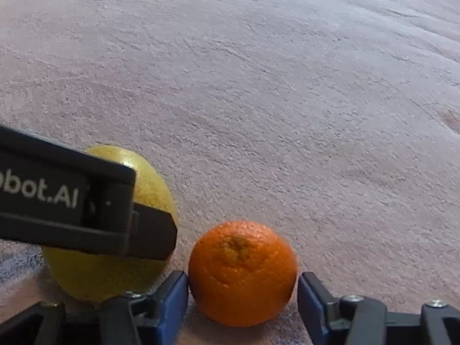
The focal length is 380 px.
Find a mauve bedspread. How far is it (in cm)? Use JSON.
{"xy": [335, 99], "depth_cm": 30.6}
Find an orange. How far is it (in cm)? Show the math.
Position in the image: (242, 268)
Opposite edges: (188, 274), (296, 274)
Apparent size = 296 - 188 = 108 px
Actual size: about 3.9 cm
Distance from the camera = focal length * actual size / apparent size = 380 * 3.9 / 108 = 13.7 cm
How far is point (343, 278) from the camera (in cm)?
18.0
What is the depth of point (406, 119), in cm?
30.2
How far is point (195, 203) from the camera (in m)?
0.205
